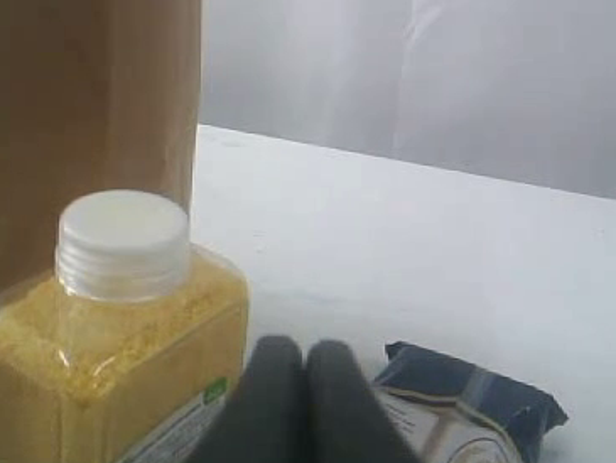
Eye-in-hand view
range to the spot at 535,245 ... 64.0 cm
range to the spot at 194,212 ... 62.5 cm
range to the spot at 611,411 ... 46.5 cm
